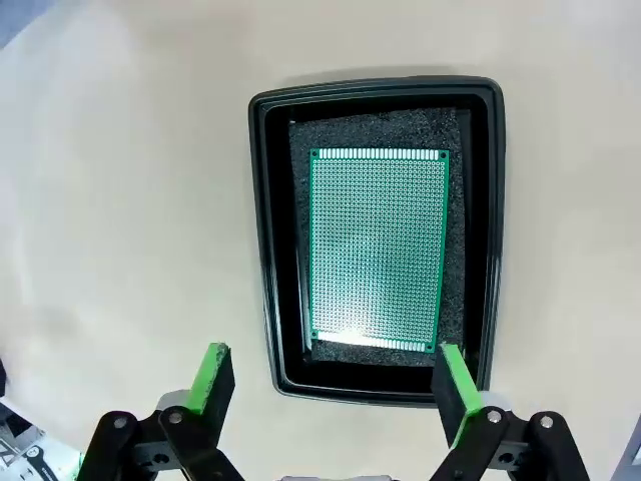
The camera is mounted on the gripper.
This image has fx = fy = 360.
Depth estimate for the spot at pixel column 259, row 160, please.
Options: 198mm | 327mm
198mm
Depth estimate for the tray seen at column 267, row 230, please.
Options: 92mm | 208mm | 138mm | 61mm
208mm
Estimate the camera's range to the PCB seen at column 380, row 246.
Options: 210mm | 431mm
210mm
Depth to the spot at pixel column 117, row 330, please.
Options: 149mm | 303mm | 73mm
303mm
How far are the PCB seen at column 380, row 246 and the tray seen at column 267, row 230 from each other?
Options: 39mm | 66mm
66mm
